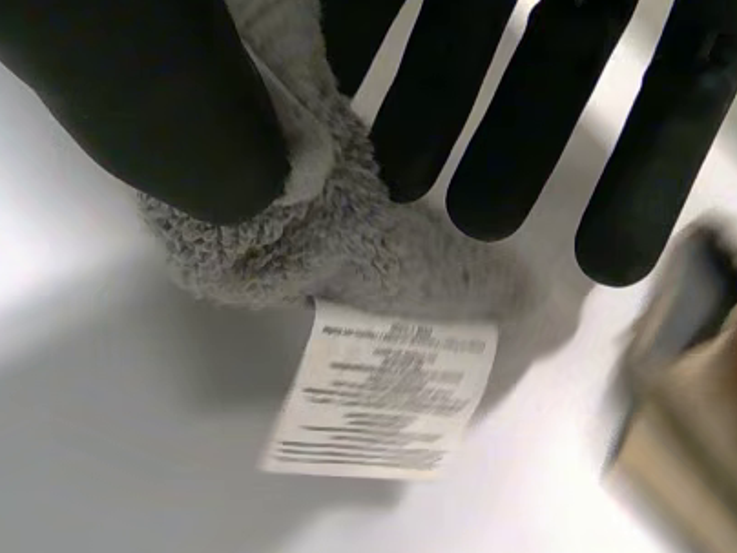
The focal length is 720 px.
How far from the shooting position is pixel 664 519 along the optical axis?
0.253 m

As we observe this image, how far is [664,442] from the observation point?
0.262 m

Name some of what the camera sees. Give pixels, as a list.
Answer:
- white care label (380,391)

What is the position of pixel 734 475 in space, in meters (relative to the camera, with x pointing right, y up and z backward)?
(0.125, -0.068, -0.242)

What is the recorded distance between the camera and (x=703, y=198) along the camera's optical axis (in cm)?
52.3

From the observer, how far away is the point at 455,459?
22.7 centimetres

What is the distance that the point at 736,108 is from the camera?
60.3 centimetres

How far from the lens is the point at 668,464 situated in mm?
258

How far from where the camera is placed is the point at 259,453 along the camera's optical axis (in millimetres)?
197

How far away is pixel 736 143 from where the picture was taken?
611 mm
